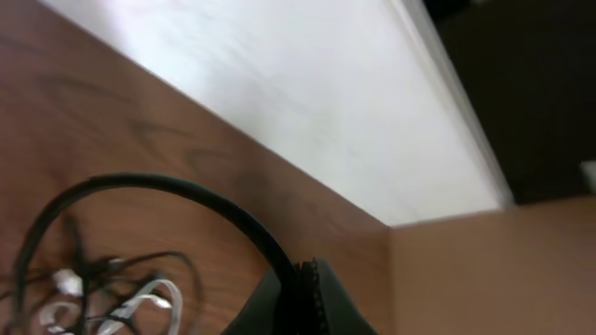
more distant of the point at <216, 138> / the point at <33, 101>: The point at <216, 138>
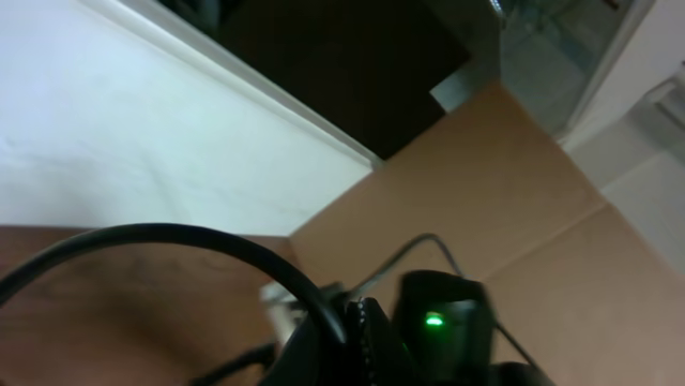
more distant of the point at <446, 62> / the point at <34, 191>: The point at <446, 62>
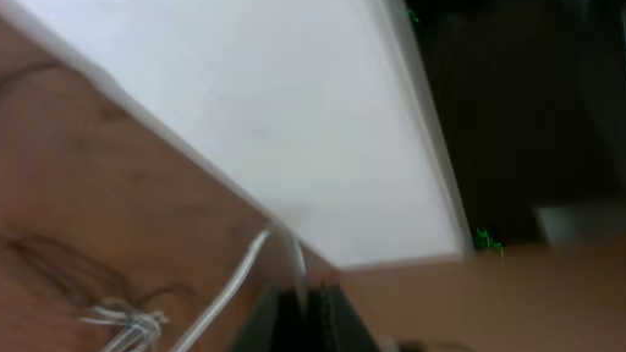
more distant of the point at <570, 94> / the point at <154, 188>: The point at <570, 94>
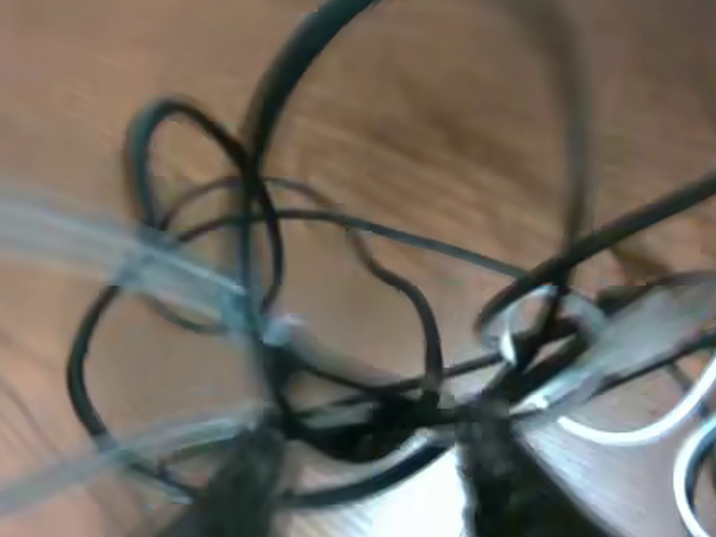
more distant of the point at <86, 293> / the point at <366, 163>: The point at <86, 293>
